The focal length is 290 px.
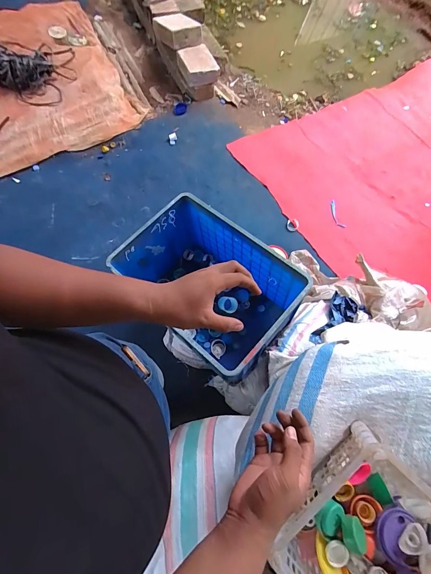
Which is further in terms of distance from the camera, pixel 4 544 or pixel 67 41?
pixel 67 41

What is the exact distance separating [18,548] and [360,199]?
214.9 centimetres

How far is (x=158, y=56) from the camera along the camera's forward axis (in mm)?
2083

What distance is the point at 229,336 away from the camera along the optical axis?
1.26m

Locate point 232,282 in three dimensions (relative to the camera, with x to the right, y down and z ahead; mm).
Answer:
(25, -7, 431)

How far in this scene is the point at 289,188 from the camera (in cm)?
186.7

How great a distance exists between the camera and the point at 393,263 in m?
1.70

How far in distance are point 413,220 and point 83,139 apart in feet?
7.17

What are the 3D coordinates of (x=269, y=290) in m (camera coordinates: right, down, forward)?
(0.228, 0.017, 1.253)

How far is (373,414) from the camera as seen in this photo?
0.63 m

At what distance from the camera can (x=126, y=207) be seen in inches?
68.04

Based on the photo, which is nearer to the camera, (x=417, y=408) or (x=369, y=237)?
(x=417, y=408)

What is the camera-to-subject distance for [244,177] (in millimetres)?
1874

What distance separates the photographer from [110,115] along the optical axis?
74.81 inches

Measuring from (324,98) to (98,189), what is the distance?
6.135 feet

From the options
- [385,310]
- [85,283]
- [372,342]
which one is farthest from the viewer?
[385,310]

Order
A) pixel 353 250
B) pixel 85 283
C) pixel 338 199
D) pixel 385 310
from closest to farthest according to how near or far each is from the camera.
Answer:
pixel 85 283 → pixel 385 310 → pixel 353 250 → pixel 338 199

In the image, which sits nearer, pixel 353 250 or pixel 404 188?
pixel 353 250

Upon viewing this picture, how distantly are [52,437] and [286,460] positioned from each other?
10.51 inches

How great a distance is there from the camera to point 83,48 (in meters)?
1.99

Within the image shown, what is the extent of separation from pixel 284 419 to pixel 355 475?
1.029 feet

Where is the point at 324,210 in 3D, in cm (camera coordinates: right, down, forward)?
(67.0, -46.6, 180.8)

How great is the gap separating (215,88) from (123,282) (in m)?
2.04
